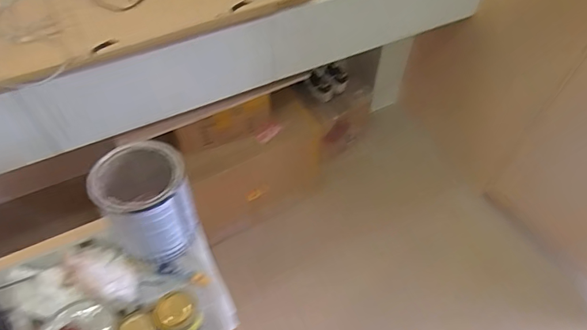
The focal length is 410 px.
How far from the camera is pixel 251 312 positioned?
1.343 m

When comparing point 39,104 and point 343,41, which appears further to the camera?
point 343,41

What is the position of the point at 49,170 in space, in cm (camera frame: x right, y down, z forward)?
(-87.5, 2.1, 149.8)

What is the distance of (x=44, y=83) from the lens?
807 millimetres

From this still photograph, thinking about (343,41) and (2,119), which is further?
(343,41)

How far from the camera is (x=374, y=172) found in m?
1.779

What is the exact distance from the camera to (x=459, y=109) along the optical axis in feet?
5.408

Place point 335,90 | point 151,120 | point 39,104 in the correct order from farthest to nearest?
point 335,90
point 151,120
point 39,104

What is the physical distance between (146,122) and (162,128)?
0.160 ft

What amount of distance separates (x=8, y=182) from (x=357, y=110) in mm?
1268

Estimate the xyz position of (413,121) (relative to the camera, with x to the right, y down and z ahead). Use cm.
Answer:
(51.5, -18.7, 175.7)

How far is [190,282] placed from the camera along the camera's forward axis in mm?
839

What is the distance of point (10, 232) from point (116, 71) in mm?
998

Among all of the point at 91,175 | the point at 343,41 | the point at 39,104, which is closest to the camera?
the point at 91,175

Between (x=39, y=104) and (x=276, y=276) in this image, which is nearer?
(x=39, y=104)

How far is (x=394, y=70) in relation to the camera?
5.611ft

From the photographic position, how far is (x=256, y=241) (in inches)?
57.92

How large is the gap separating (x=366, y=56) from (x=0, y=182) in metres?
1.357

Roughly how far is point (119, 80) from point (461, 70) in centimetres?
127.4

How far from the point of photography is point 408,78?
1722 millimetres

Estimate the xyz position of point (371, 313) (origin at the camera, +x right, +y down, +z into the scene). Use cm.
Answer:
(25.2, 47.9, 131.9)

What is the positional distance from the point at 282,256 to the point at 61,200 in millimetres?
861

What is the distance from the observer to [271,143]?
1232 mm
